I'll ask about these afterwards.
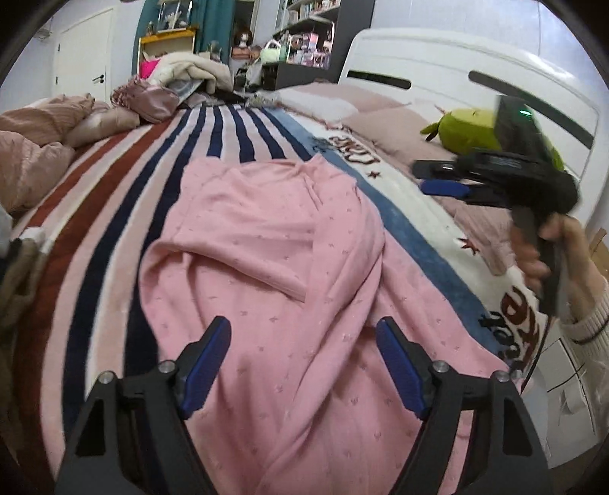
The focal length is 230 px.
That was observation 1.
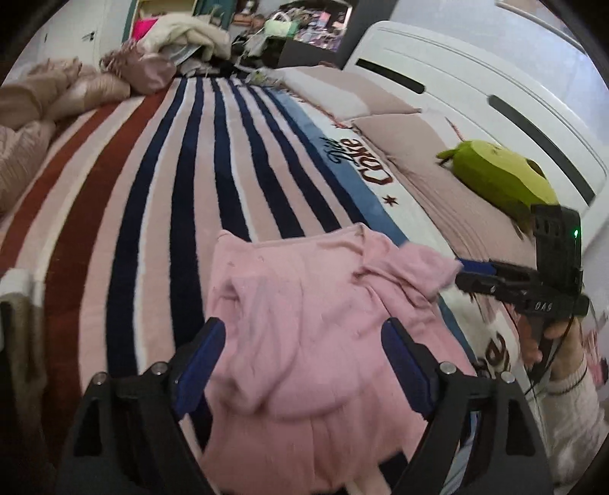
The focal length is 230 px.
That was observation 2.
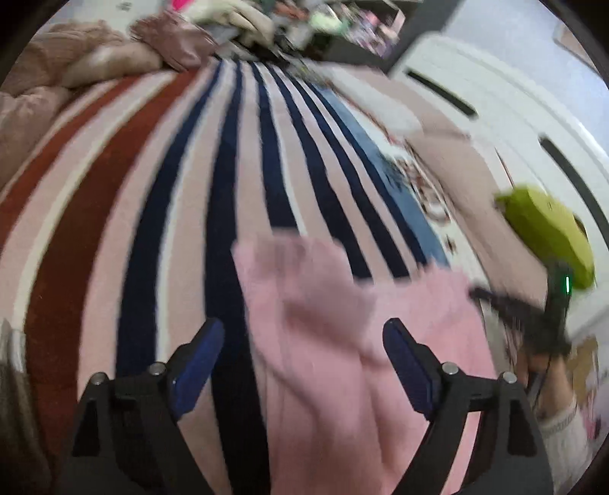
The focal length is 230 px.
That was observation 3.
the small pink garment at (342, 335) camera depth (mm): 177
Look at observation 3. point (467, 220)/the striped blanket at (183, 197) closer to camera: striped blanket at (183, 197)
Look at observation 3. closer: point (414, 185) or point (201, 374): point (201, 374)
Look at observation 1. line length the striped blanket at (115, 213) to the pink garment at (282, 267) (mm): 268
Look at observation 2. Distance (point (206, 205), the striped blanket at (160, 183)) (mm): 93
